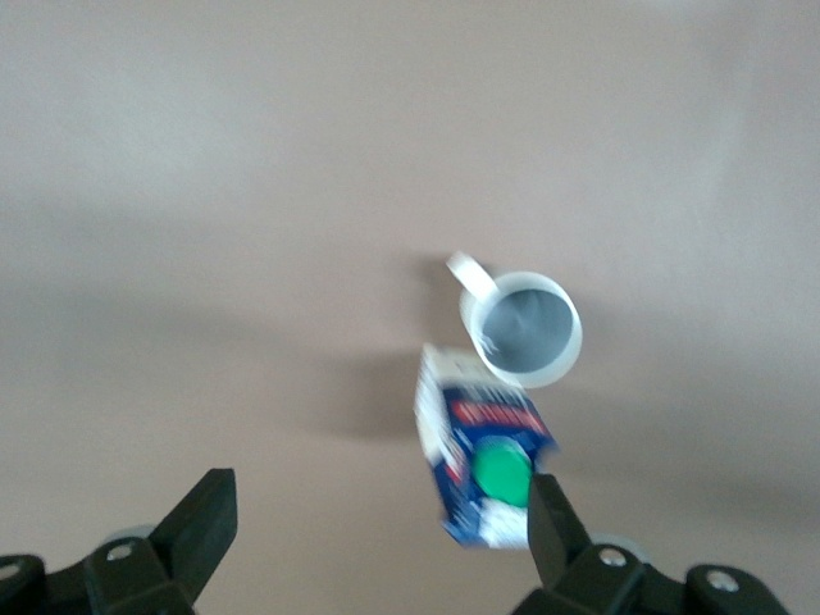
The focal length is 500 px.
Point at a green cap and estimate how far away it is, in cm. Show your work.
Position in the image: (502, 467)
Edges: (497, 499), (506, 438)
Size in the image = √((506 − 497)² + (499 − 438)²) = 62 px
Actual size ≈ 3.5 cm
Depth = focal length × actual size ÷ size in the image = 500 × 3.5 ÷ 62 = 28.2 cm
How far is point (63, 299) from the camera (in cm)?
45.9
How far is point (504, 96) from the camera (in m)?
0.44
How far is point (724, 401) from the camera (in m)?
0.50
